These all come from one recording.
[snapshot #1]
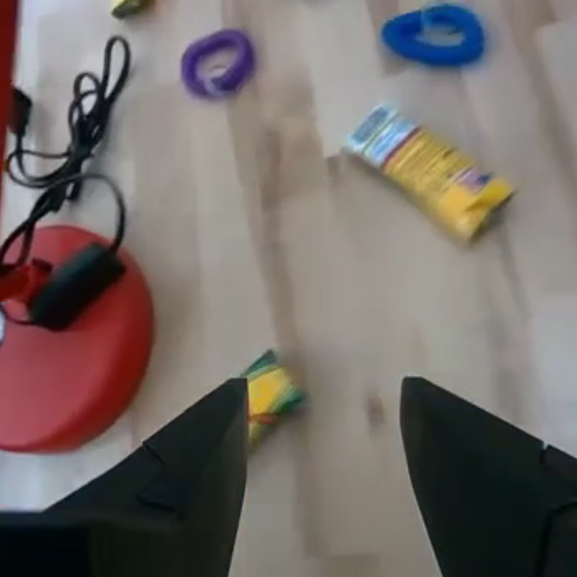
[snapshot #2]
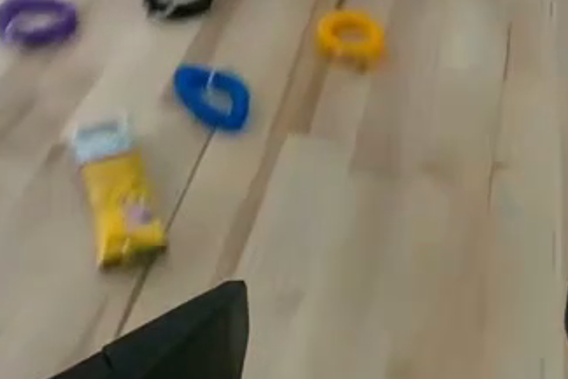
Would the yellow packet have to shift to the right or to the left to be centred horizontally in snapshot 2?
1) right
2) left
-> 1) right
